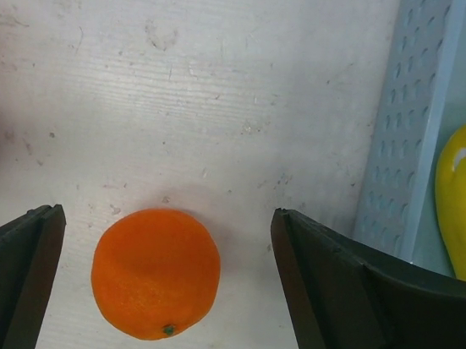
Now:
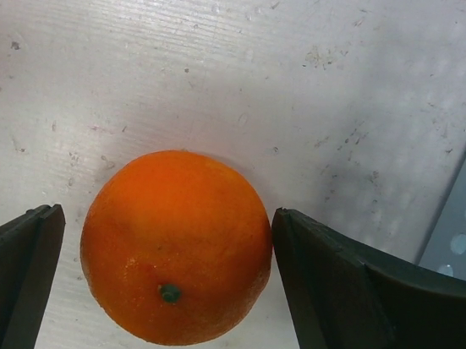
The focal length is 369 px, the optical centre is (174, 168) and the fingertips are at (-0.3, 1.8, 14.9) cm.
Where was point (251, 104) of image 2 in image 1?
[209, 161]
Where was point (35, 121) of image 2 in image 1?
[65, 183]
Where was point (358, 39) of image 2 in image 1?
[275, 113]
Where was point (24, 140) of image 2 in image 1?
[58, 197]
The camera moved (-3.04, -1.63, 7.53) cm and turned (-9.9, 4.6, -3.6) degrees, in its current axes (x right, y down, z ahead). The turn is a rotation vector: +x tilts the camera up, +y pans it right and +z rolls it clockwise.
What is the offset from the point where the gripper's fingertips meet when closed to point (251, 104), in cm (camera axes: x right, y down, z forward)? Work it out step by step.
Match in image 1: (209, 161)
Lens distortion: small
Without the rotation = (209, 161) rotated by (9.9, -4.6, 3.6) degrees = (182, 98)
Parallax in x = 182 - 251 = -69 px
Pixels from centre = 182 - 174 = 8 px
Depth = (focal length * move right - pixels from centre * move ahead) / parallax = (369 * (-3.04) - 8 * 7.53) / (-69) = (-1121.76 - 60.24) / (-69) = -1182 / (-69) = 17.1 cm
Right of the camera = (x - centre x) * depth / focal length = (251 - 174) * 17.1 / 369 = 3.6 cm
Down from the camera = (y - centre y) * depth / focal length = (104 - 168) * 17.1 / 369 = -3.0 cm
Offset = (right, down, depth) - fingertips = (3.6, -3.0, 17.1) - (-0.3, 1.8, 14.9) = (3.9, -4.8, 2.2) cm
Is that point where the fingertips would close? no
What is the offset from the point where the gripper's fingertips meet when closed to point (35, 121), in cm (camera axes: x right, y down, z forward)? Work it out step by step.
Match in image 1: (65, 183)
Lens distortion: small, but the point shifts too little to triangulate reliably
Depth ≈ 18.0 cm
Right of the camera = (x - centre x) * depth / focal length = (35 - 174) * 18.0 / 369 = -6.8 cm
Down from the camera = (y - centre y) * depth / focal length = (121 - 168) * 18.0 / 369 = -2.3 cm
Offset = (right, down, depth) - fingertips = (-6.8, -2.3, 18.0) - (-0.3, 1.8, 14.9) = (-6.5, -4.1, 3.1) cm
Is that point where the fingertips would close? no
